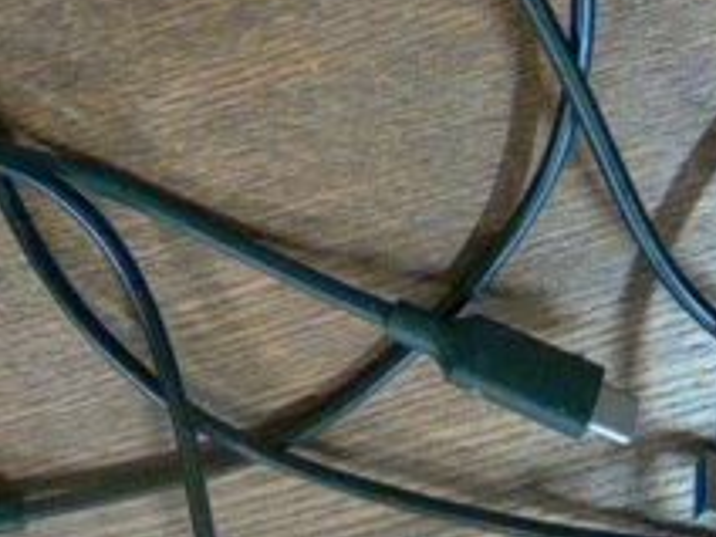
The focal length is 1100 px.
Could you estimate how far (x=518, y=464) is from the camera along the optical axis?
0.634 feet

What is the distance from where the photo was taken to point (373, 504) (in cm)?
19.7

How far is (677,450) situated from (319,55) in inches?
3.59

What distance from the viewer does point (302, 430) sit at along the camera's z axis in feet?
0.626

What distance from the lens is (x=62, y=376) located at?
7.52 inches

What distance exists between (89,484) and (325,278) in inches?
2.31

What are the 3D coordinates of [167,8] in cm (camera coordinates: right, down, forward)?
(-3.0, -4.1, 16.9)

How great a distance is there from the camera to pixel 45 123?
0.176m

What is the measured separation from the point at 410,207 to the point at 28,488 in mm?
85

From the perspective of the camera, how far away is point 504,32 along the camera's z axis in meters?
0.168

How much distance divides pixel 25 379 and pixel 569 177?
0.323 feet

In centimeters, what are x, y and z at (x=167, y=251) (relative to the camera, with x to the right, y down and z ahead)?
(-3.2, -0.3, 18.2)

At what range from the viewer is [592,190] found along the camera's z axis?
176mm

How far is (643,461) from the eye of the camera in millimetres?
192

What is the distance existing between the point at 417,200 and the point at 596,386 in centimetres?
4.1

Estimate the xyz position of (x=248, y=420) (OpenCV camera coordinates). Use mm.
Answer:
(-19, 26, 192)

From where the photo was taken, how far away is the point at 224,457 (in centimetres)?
19.5

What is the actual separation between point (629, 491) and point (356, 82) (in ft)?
0.282
